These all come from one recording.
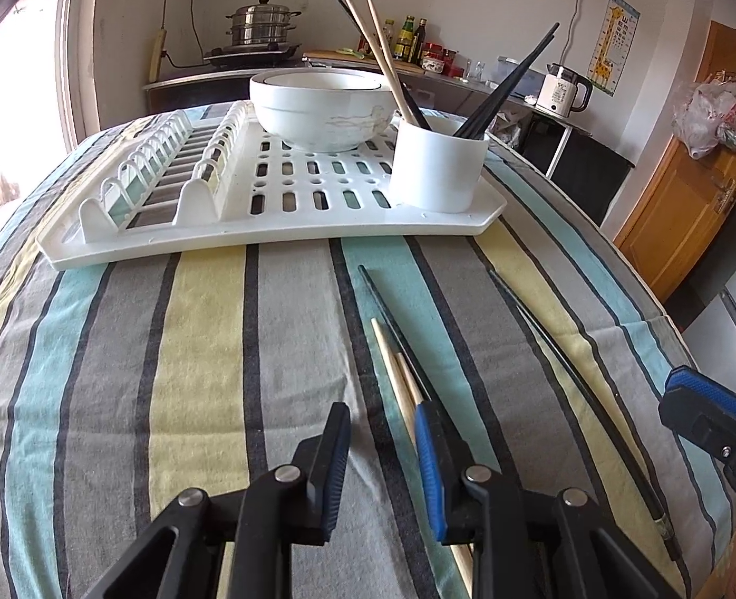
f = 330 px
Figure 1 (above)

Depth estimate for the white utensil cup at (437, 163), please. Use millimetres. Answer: 203 millimeters
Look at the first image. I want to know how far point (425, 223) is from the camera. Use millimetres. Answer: 201 millimeters
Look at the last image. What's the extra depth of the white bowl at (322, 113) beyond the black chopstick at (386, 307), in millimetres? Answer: 69 millimeters
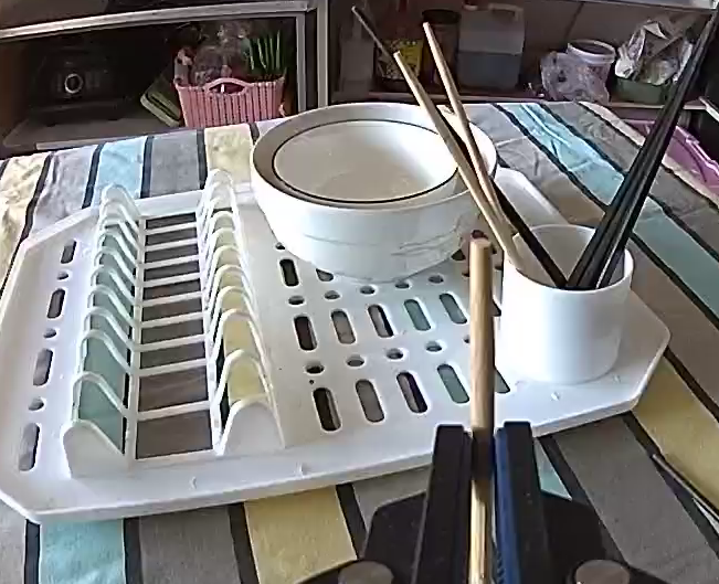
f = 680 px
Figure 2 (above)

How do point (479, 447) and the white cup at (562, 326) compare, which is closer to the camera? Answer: point (479, 447)
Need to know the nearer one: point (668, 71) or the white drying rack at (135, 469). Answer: the white drying rack at (135, 469)
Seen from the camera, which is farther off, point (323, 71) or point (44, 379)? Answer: point (323, 71)
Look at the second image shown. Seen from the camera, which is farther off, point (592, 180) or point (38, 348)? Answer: point (592, 180)
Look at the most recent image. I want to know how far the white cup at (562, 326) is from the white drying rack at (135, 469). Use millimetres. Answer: 219 millimeters
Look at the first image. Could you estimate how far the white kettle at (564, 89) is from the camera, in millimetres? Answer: 920 millimeters
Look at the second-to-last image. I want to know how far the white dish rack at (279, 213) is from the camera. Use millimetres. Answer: 207 millimeters
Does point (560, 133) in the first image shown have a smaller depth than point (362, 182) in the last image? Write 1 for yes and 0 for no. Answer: 0
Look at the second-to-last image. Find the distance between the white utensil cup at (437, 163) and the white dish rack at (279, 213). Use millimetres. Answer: 111 millimeters
